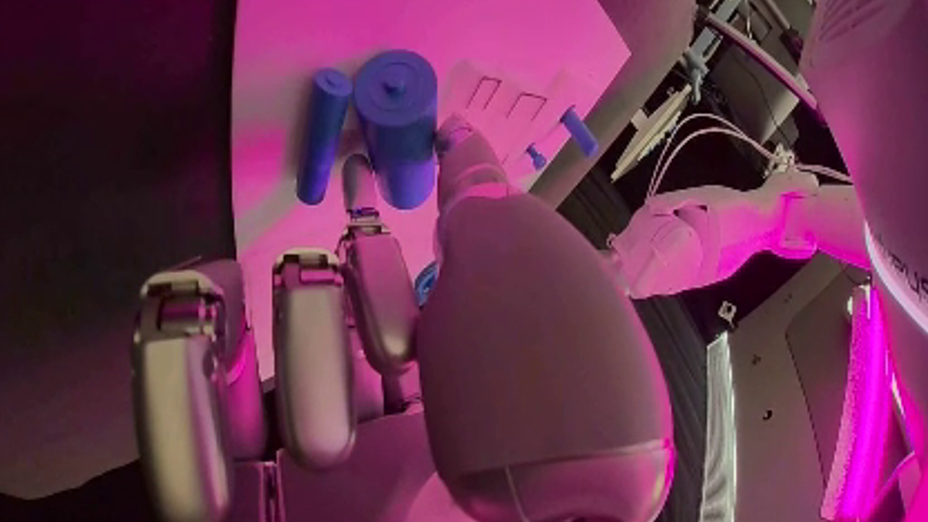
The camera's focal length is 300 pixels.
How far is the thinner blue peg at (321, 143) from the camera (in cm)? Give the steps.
True span ≈ 4.9 cm
Edge pixels: (312, 205), (334, 70)
Span in the image = sqrt((334 - 312)^2 + (205 - 70)^2) = 137 px
Distance from the camera = focal length * true span / span in the image = 300 * 4.9 / 137 = 10.7 cm
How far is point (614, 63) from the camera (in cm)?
28.2
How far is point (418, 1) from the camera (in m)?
0.107
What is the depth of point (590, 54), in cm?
23.2
